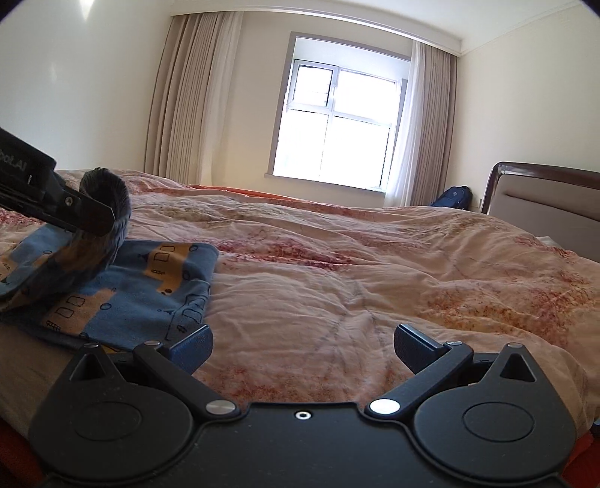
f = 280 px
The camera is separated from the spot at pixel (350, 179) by 344.3 cm.
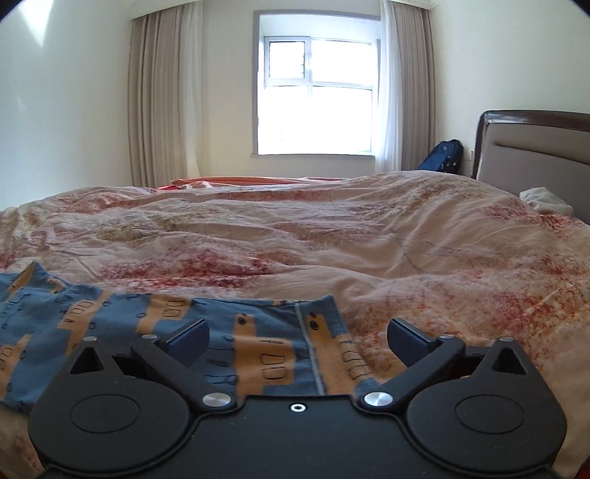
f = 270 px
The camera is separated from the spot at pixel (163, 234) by 41.2 cm.
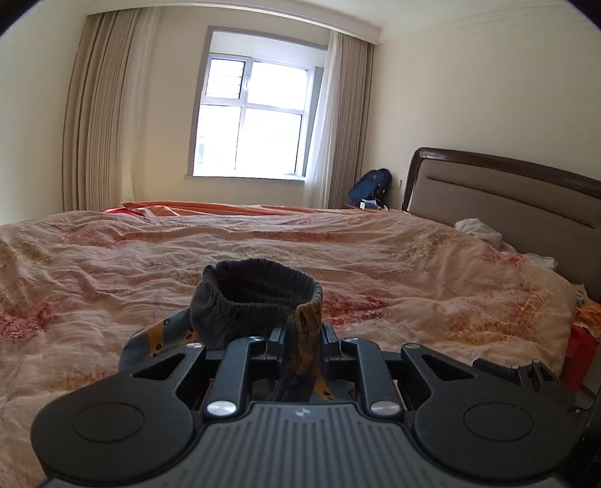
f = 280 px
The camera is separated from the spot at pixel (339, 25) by 215.8 cm.
